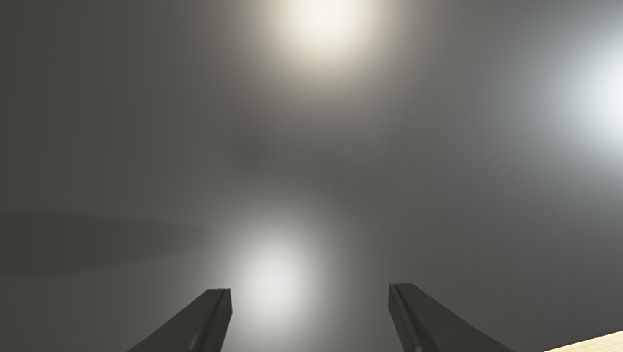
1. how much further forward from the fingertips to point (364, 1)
Roughly 56 mm
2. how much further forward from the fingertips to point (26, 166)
Roughly 54 mm
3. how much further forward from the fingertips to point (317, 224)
Roughly 55 mm
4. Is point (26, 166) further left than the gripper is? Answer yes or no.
Yes
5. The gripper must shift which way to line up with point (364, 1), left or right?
Right
